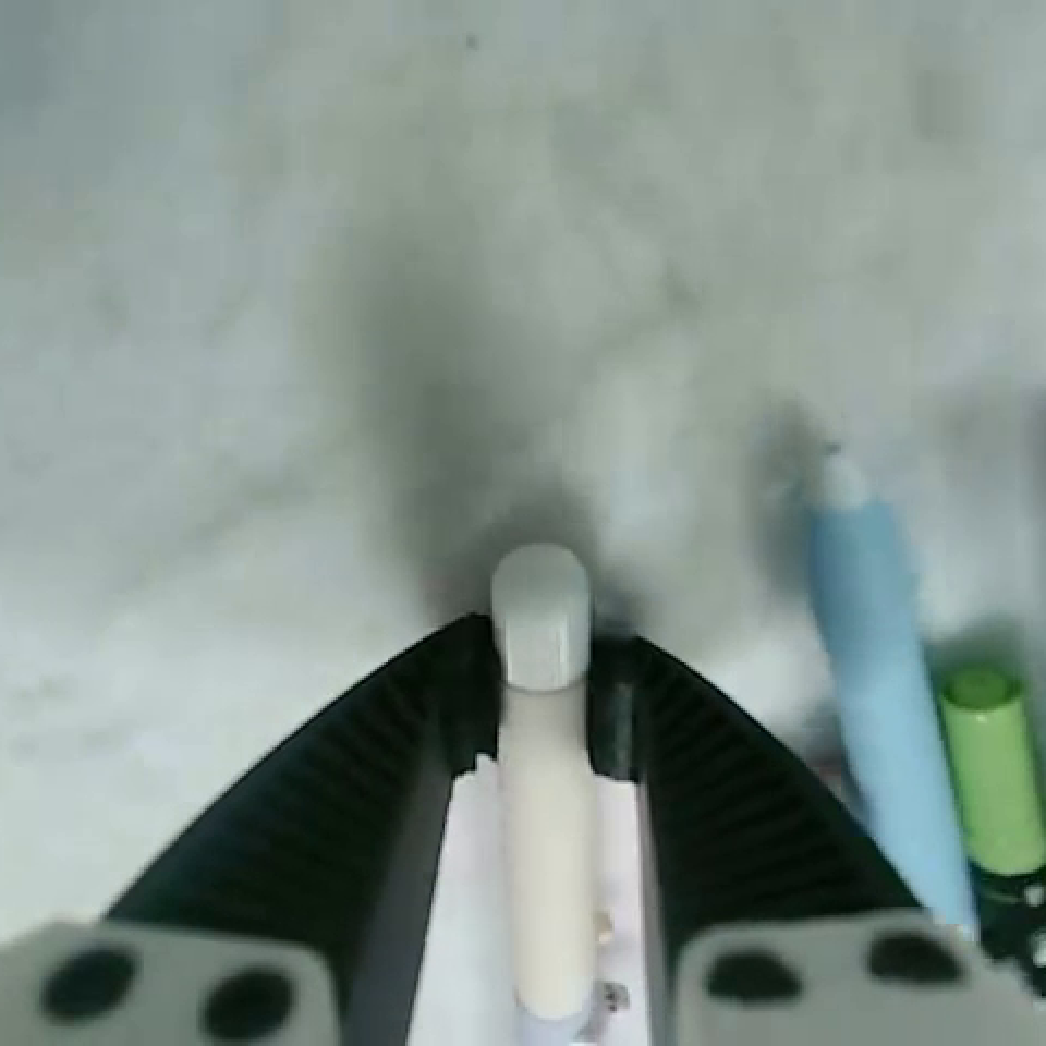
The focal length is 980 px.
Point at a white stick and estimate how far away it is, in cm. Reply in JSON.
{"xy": [541, 829], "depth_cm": 13.7}
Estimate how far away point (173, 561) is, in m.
0.14
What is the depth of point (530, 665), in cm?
12.7
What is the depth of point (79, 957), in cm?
7.5
